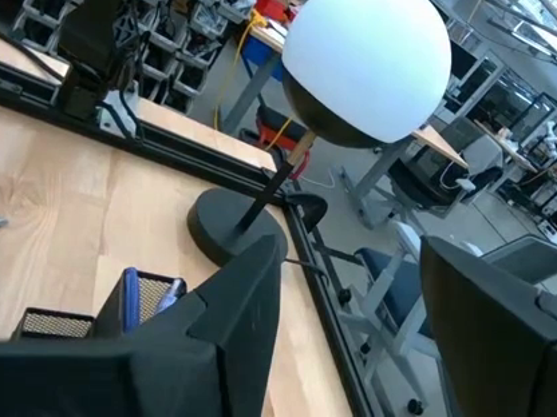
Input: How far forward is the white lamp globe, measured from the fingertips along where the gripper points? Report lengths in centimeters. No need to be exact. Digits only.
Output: 37
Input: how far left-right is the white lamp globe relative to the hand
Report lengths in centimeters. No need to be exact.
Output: right by 5
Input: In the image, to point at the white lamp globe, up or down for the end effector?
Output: up
